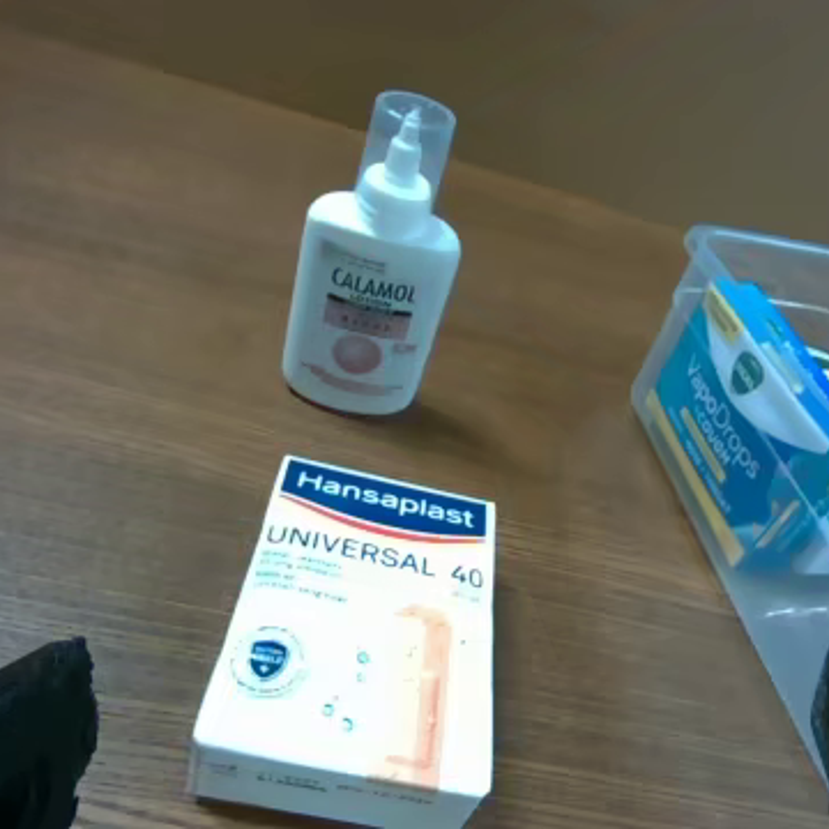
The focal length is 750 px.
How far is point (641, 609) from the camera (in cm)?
31.2
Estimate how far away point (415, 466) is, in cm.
33.6
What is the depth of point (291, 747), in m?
0.197
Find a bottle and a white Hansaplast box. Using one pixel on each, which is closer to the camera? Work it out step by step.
Bottle: at (378, 249), depth ≈ 28.7 cm
White Hansaplast box: at (344, 733), depth ≈ 20.3 cm
Compare the depths: 20.3 < 28.7
Answer: white Hansaplast box
